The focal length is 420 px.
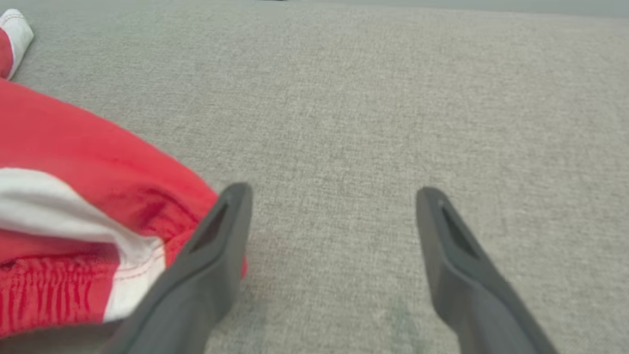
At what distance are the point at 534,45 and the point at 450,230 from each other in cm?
22.5

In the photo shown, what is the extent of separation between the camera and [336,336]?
0.439ft

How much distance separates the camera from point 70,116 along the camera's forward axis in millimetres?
151

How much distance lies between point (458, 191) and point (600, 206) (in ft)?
0.183

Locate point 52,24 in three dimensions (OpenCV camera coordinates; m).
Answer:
(-0.201, -0.117, 0.331)

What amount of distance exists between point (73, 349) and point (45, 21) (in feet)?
0.970

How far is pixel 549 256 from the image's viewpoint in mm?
147

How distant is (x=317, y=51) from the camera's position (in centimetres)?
26.4

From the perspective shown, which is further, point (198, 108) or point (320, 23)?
point (320, 23)

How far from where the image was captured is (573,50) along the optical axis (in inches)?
10.06

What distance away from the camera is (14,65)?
0.883 ft

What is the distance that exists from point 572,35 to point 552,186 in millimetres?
164

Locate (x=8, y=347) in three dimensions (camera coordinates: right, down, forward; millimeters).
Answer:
(-101, 56, 142)

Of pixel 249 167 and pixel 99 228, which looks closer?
pixel 99 228

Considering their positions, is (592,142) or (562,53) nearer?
(592,142)

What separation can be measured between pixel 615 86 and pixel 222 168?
0.214 metres

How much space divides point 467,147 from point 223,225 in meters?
0.134

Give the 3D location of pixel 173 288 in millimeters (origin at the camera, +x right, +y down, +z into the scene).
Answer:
(-25, 20, 76)

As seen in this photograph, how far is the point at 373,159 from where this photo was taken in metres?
0.187

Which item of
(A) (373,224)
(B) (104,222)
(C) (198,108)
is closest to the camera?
(B) (104,222)

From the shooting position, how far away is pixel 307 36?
284mm

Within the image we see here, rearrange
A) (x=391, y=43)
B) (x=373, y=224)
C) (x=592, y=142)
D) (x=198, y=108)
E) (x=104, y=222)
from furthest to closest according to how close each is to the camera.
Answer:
(x=391, y=43)
(x=198, y=108)
(x=592, y=142)
(x=373, y=224)
(x=104, y=222)

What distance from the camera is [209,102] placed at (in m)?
0.229
